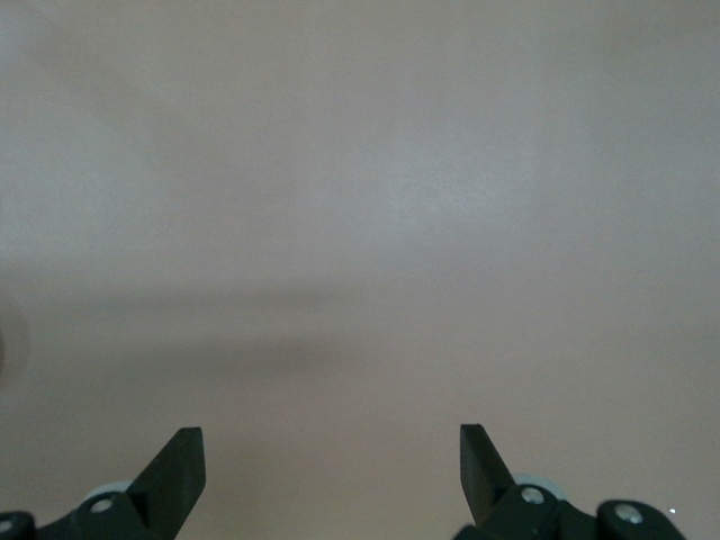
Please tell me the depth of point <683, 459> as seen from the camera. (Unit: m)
0.644m, roughly.

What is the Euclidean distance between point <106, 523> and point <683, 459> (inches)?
The distance is about 31.4in.

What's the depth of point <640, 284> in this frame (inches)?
Depth: 24.4in.

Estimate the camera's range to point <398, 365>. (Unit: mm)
Depth: 632mm.

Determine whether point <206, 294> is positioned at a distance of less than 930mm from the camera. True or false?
True

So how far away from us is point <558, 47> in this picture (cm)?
Close to 58.7cm.

